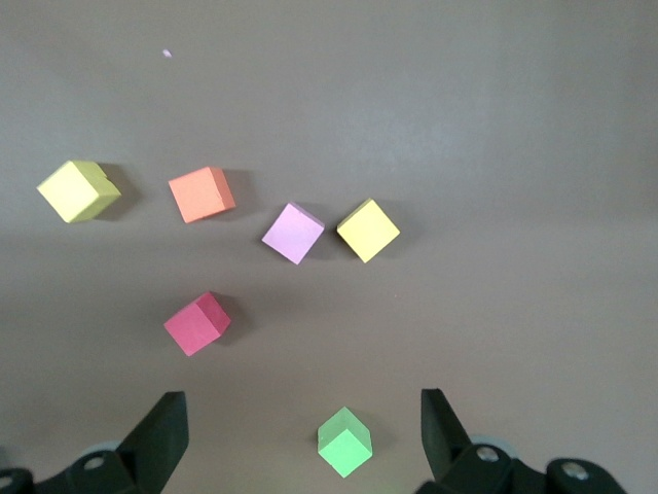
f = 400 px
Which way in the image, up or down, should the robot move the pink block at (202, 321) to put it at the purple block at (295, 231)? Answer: Up
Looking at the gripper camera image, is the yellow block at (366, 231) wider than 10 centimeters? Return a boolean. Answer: False
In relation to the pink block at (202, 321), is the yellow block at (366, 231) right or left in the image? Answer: Right
